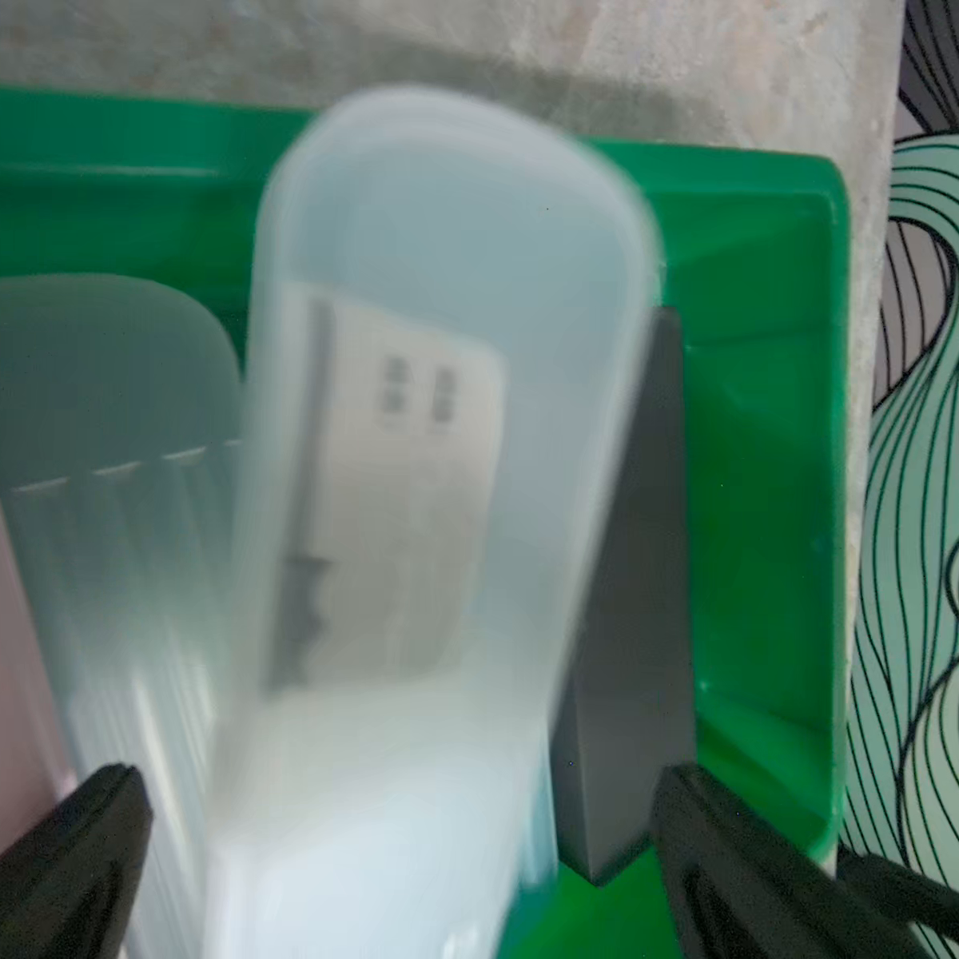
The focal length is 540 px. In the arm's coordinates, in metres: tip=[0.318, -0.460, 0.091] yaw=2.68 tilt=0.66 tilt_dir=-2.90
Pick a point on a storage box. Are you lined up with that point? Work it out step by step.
Storage box: pixel (755, 499)
Where the gripper would land if it went straight down: (282, 658)
Offset right in the picture ≈ 0.208 m
Offset up in the picture ≈ 0.033 m
Picture right, in the arm's axes = (cos(yaw), sin(yaw)) = (cos(2.68), sin(2.68)) = (-0.895, 0.445)
Picture up, in the arm's axes = (-sin(yaw), cos(yaw)) = (-0.445, -0.895)
Move = offset right × picture right + offset up × picture up = 0.208 × (-0.895, 0.445) + 0.033 × (-0.445, -0.895) = (-0.201, 0.063) m
New position = tip + move = (0.318, -0.460) + (-0.201, 0.063) = (0.117, -0.397) m
Length of the move = √((-0.201)² + 0.063²) = 0.211 m
Lined up (within 0.02 m)? 0.211 ≥ 0.02, so no
